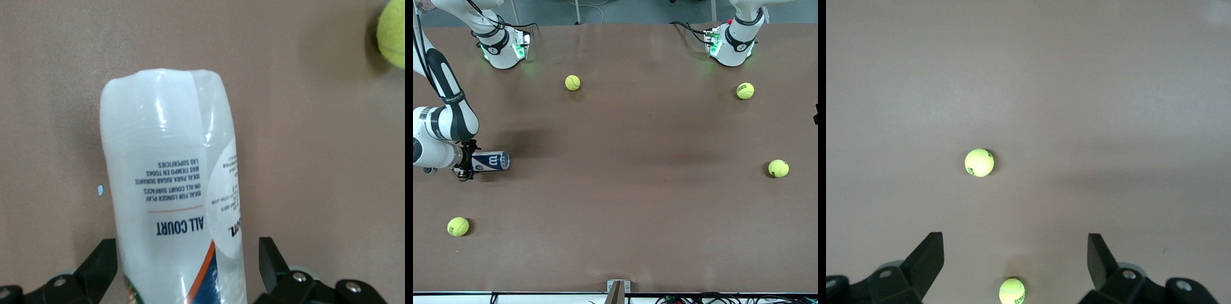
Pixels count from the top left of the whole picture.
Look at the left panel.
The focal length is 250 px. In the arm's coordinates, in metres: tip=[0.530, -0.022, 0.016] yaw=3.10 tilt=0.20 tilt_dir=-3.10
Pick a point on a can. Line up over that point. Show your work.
Can: pixel (171, 184)
Spot straight below the gripper: (187, 242)
Offset right in the image ≈ -0.013 m
Offset up in the image ≈ 0.050 m
Image right, in the arm's axes = (cos(yaw), sin(yaw)) = (cos(3.10), sin(3.10)) = (-0.999, 0.042)
Image up, in the arm's axes = (-sin(yaw), cos(yaw)) = (-0.042, -0.999)
Move = offset right × image right + offset up × image up = -0.013 × (-0.999, 0.042) + 0.050 × (-0.042, -0.999) = (0.011, -0.050) m
Goal = tip + move = (0.530, -0.022) + (0.011, -0.050) = (0.541, -0.072) m
Length of the move = √(0.011² + (-0.050)²) = 0.051 m
Lined up before the move (within 0.02 m)? 0.051 ≥ 0.02, so no
